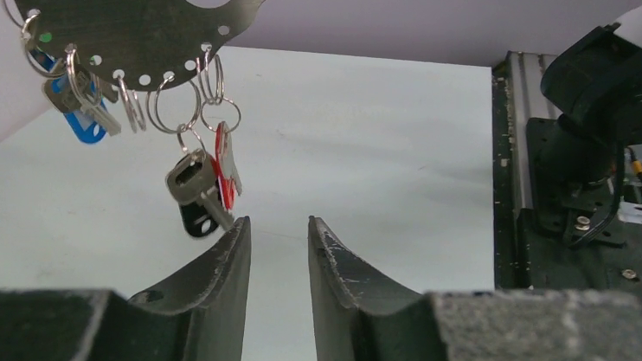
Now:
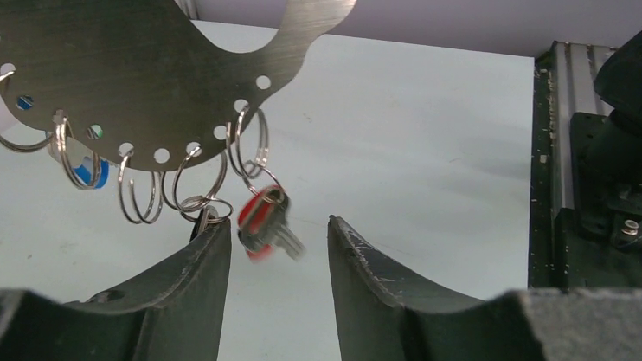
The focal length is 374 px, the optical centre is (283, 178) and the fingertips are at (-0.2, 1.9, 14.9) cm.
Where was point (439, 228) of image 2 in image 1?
[410, 234]
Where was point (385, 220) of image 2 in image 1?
[360, 228]
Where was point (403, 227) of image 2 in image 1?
[377, 233]
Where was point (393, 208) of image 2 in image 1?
[367, 215]
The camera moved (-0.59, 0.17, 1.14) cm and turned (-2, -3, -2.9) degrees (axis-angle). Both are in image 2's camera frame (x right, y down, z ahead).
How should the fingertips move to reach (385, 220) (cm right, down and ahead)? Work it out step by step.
Same point in image 1: (360, 228)
Lens distortion: small
Without the rotation = (360, 228) rotated by (2, 3, 2.9) degrees = (378, 220)
Shift in x = 378 − 385 = -7 px, too small to triangulate
Estimated depth ≈ 38.0 cm
Right of the camera = (x − centre x) × depth ÷ focal length = (385 − 283) × 38.0 ÷ 374 = 10.4 cm
Down from the camera = (y − centre y) × depth ÷ focal length = (220 − 178) × 38.0 ÷ 374 = 4.3 cm
From the fingertips = (right, down, depth) − fingertips = (10.4, 4.3, 38.0) − (-0.2, 1.9, 14.9) = (10.6, 2.4, 23.1) cm
Is that point where the fingertips would close? no
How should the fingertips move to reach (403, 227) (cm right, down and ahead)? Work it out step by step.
Same point in image 1: (377, 233)
Lens distortion: small
Without the rotation = (377, 233) rotated by (2, 3, 2.9) degrees = (395, 226)
Shift in x = 395 − 403 = -8 px, too small to triangulate
Estimated depth ≈ 37.2 cm
Right of the camera = (x − centre x) × depth ÷ focal length = (403 − 283) × 37.2 ÷ 374 = 11.9 cm
Down from the camera = (y − centre y) × depth ÷ focal length = (227 − 178) × 37.2 ÷ 374 = 4.9 cm
From the fingertips = (right, down, depth) − fingertips = (11.9, 4.9, 37.2) − (-0.2, 1.9, 14.9) = (12.1, 3.0, 22.3) cm
Is that point where the fingertips would close? no
